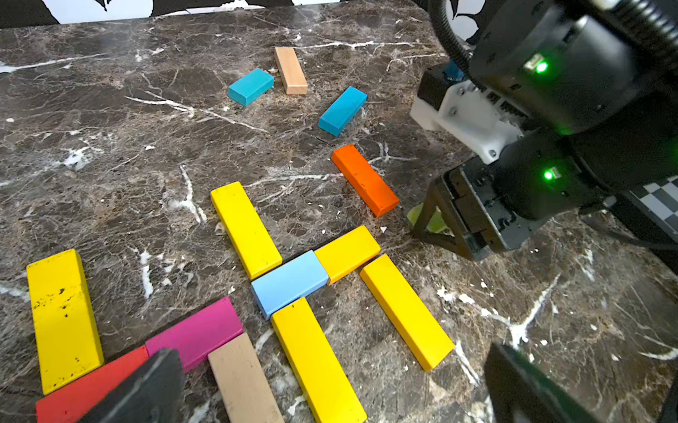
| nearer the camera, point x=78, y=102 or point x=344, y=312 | point x=344, y=312 |
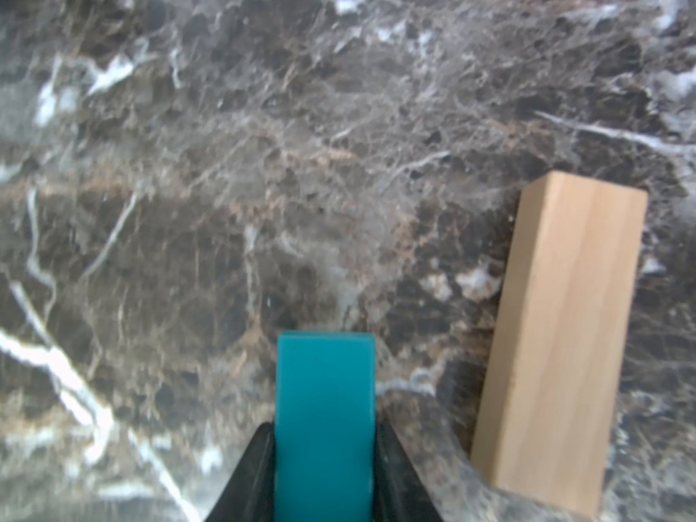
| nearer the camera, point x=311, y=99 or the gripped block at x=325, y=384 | gripped block at x=325, y=384 |
